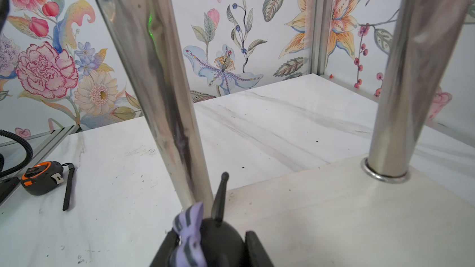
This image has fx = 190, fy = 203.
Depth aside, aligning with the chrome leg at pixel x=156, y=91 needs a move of 2.5 cm left and 6.3 cm up.
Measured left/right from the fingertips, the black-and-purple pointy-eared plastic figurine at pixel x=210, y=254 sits 0.1 cm right.
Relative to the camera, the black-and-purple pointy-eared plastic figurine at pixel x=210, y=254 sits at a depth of 7.4 cm.
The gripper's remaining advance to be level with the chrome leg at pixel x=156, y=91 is 3.2 cm.
